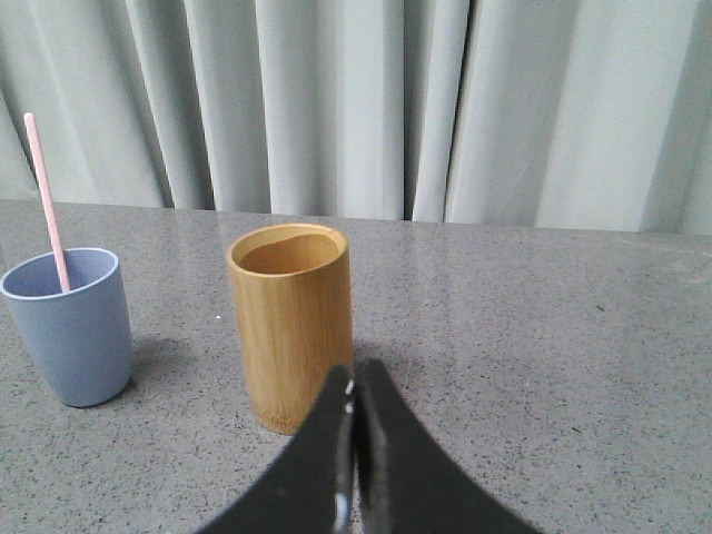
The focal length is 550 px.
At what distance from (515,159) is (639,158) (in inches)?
5.39

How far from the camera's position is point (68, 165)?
808 mm

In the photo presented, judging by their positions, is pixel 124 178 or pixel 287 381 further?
pixel 124 178

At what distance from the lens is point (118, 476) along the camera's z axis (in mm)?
359

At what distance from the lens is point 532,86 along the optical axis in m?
0.652

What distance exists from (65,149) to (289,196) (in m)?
0.339

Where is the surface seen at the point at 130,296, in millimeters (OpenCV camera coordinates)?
(-230, 44, 570)

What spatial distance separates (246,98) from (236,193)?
0.133 metres

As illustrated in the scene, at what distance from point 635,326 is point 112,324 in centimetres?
43.8

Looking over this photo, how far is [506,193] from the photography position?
2.323 feet

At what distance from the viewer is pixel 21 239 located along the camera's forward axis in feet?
2.331

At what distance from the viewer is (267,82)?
2.265ft

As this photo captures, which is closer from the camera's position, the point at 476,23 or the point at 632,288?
the point at 632,288

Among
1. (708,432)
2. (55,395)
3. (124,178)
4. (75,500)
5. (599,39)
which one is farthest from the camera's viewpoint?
(124,178)

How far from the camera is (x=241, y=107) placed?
743 millimetres

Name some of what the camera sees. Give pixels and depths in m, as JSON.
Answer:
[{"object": "chopstick", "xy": [46, 201], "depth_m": 0.421}, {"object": "cup", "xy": [70, 325], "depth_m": 0.375}]

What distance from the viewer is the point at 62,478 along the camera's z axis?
0.358 meters

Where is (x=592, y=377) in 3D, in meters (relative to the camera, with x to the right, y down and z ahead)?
(0.188, 0.097, 0.432)
